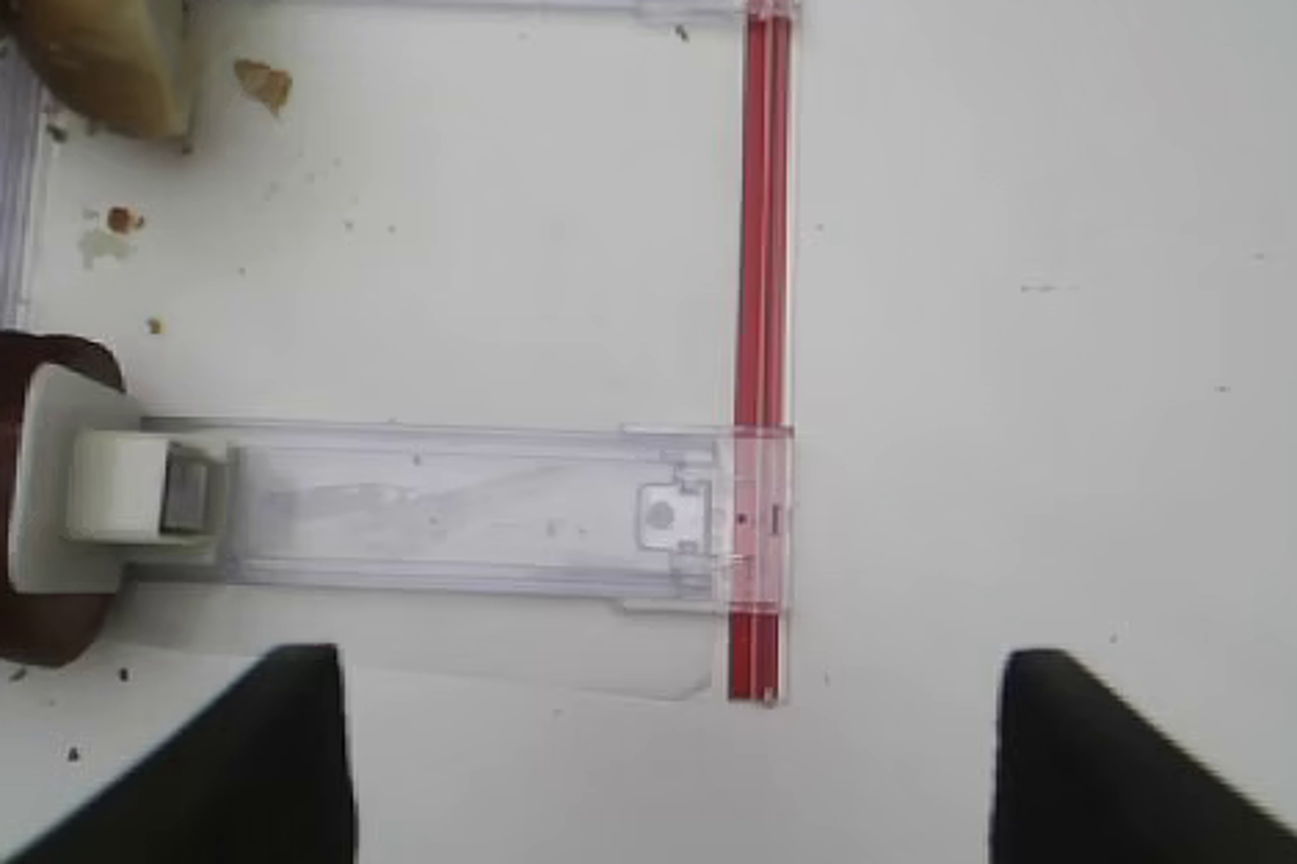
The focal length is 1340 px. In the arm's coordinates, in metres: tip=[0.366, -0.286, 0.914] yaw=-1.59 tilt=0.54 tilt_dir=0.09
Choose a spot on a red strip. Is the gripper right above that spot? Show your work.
Red strip: pixel (757, 641)
Spot straight below the gripper: (715, 664)
Offset right in the picture: about 0.008 m
Offset up in the picture: about 0.005 m
Picture right, in the arm's axes = (cos(yaw), sin(yaw)) = (cos(-1.59), sin(-1.59)) = (-0.019, -1.000)
Picture up, in the arm's axes = (-sin(yaw), cos(yaw)) = (1.000, -0.019)
Move = offset right * picture right + offset up * picture up = 0.008 * (-0.019, -1.000) + 0.005 * (1.000, -0.019) = (0.005, -0.008) m
Target = tip + move = (0.366, -0.286) + (0.005, -0.008) = (0.371, -0.294) m
Length of the move = sqrt(0.005^2 + (-0.008)^2) = 0.009 m
Lined up (within 0.02 m)? 0.009 < 0.02, so yes
